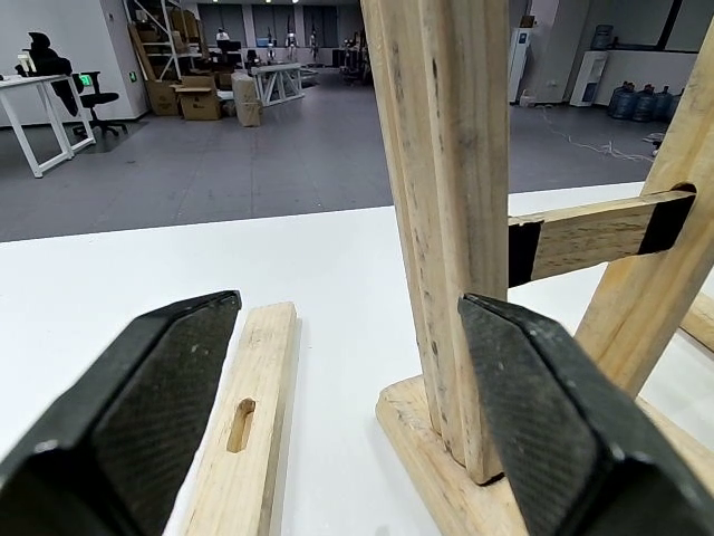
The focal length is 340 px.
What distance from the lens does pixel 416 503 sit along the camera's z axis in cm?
17.4

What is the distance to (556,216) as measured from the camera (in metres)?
0.126

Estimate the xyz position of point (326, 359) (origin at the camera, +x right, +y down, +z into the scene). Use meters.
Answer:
(-0.024, 0.055, 0.255)

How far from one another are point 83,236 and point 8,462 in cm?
46.9

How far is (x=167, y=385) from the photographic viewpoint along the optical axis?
6.4 cm

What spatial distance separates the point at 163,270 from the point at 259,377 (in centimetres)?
21.0

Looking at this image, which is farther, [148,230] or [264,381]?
[148,230]

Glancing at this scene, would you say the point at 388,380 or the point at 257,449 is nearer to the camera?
the point at 257,449

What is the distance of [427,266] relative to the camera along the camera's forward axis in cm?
11.4

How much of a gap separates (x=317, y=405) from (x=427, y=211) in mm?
160

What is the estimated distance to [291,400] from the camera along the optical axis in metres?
0.224

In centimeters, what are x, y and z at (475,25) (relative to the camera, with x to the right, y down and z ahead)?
(2.7, -6.1, 7.9)

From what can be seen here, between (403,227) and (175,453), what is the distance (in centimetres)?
9.1

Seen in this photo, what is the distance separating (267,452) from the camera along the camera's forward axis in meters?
0.172

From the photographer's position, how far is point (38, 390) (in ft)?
0.746

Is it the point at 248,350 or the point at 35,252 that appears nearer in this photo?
the point at 248,350

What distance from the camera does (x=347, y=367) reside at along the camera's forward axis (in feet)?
0.812

